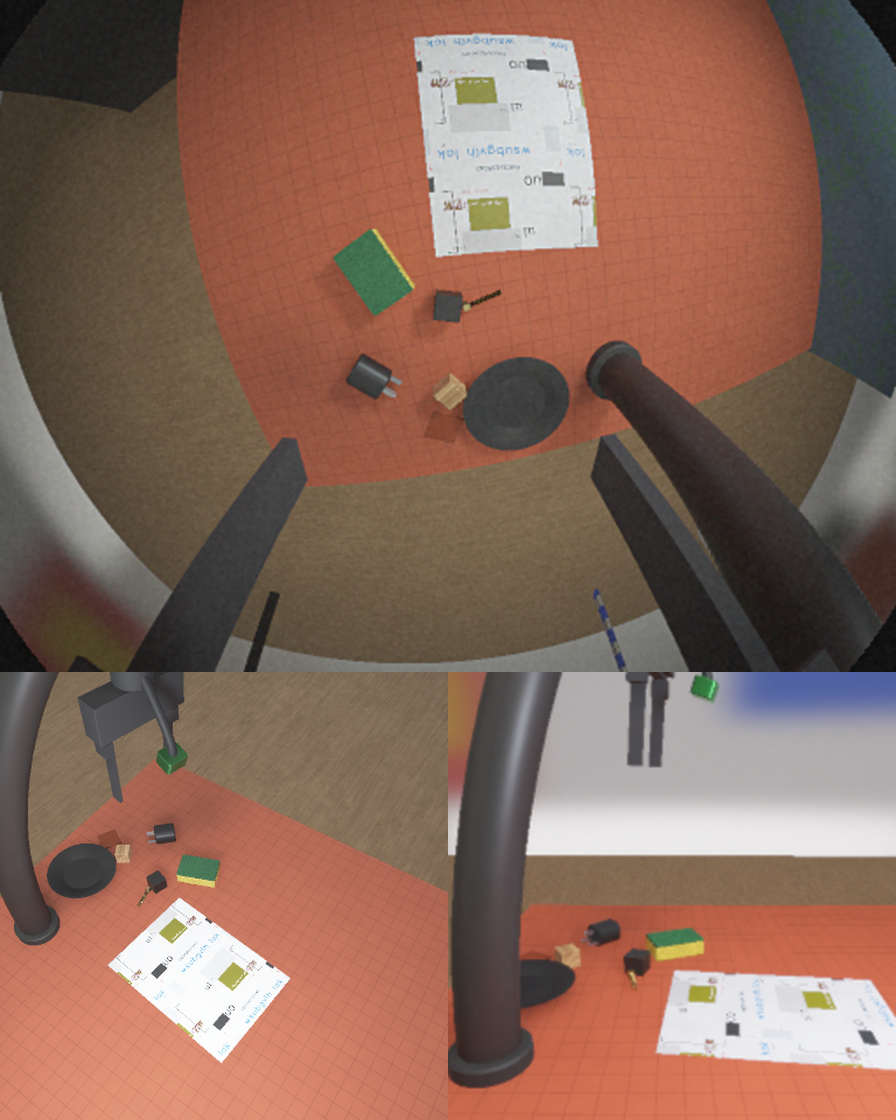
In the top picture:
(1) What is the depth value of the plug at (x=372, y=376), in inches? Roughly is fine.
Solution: 15 inches
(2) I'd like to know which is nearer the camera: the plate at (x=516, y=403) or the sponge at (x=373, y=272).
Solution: the sponge
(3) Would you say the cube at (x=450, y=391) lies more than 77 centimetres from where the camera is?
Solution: no
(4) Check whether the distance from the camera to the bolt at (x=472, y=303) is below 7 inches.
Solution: no
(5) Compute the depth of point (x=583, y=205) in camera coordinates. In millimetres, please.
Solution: 365 millimetres
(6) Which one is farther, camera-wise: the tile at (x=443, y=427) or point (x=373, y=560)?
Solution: point (x=373, y=560)
